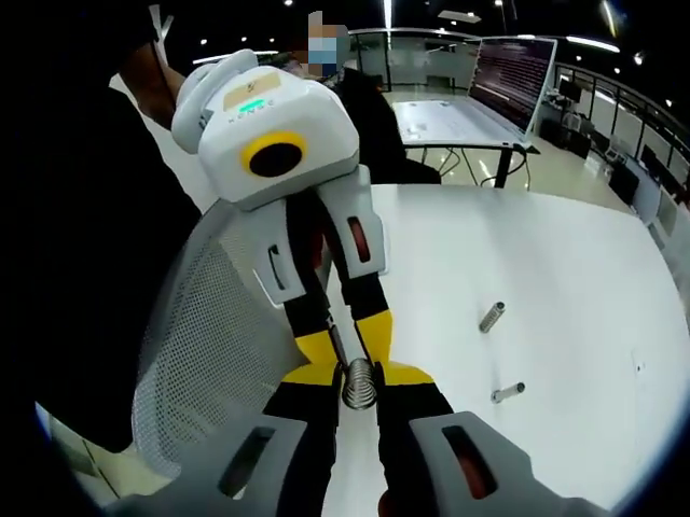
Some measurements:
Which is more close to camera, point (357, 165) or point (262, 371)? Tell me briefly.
Point (357, 165) is closer to the camera.

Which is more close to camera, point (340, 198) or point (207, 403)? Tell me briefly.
Point (340, 198) is closer to the camera.

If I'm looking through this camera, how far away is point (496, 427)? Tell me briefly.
Close to 0.171 metres.

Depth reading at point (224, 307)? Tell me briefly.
Maybe 0.248 metres.

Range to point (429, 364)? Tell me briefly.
Roughly 0.240 metres.

